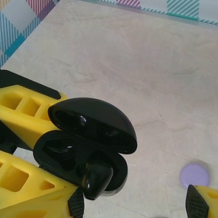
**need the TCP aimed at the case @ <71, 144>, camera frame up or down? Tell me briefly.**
Up, toward the case @ <71, 144>.

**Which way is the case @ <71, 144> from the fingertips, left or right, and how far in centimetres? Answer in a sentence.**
It comes to 3.2 cm left.

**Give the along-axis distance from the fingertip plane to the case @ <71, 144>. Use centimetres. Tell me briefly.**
Approx. 1.9 cm.

